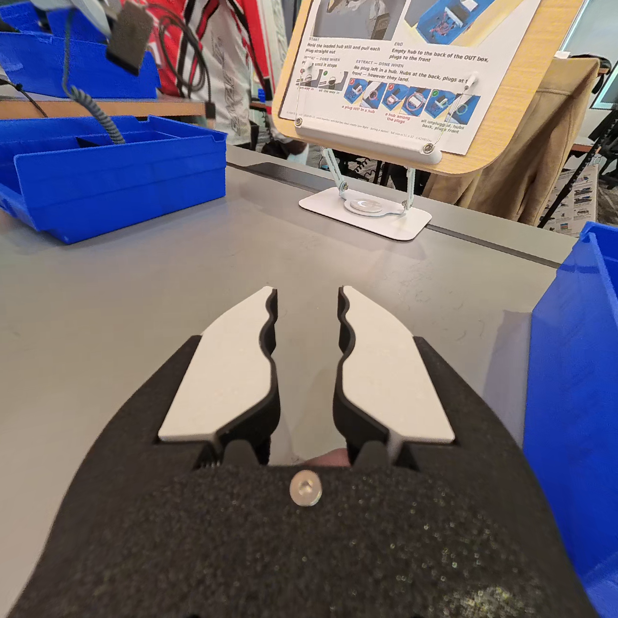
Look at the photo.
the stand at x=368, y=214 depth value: 18 inches
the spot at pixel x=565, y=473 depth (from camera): 5 inches
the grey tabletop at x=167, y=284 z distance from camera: 11 inches
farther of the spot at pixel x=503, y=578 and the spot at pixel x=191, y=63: the spot at pixel x=191, y=63
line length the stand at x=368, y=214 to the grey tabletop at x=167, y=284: 14 inches
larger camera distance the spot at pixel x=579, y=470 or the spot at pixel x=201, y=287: the spot at pixel x=201, y=287
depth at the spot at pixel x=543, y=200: 53 inches
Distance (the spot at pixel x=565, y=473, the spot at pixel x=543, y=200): 69 inches
